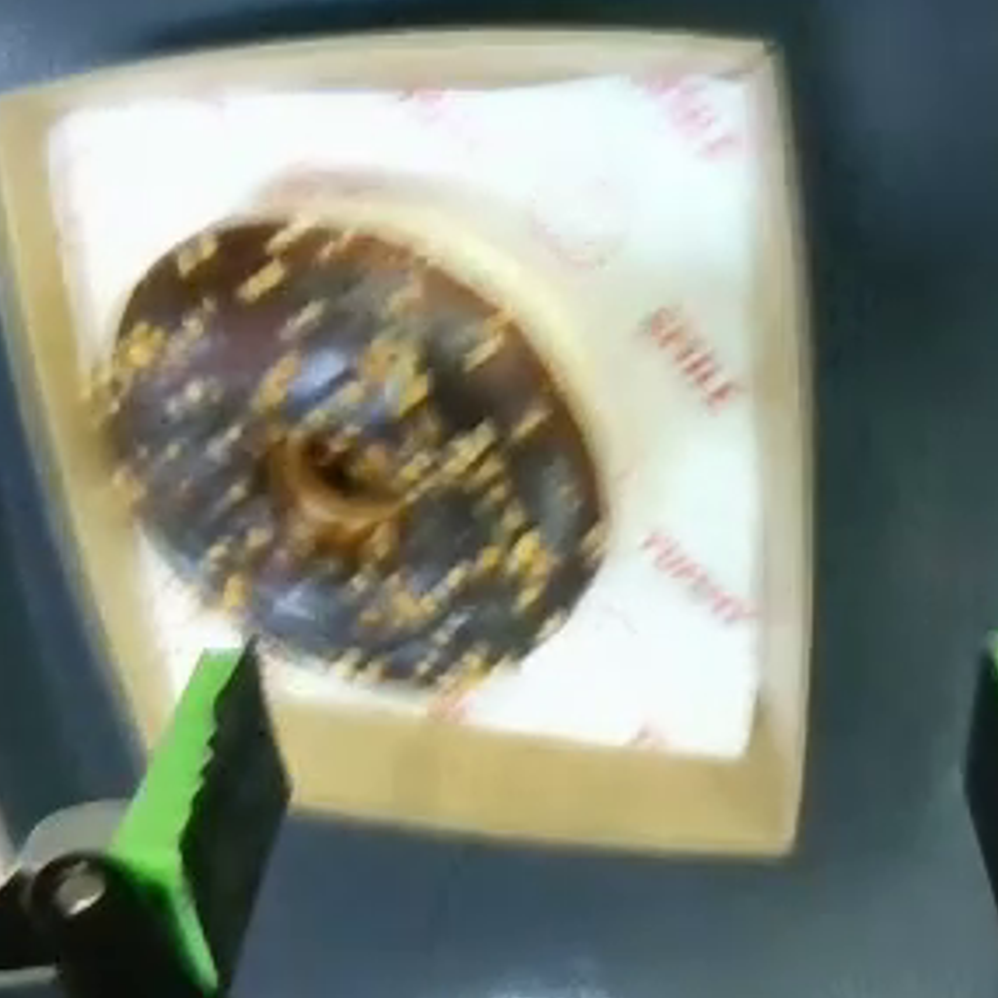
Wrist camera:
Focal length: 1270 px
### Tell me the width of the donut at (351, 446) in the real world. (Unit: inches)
4 inches

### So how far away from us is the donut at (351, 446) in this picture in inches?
8 inches

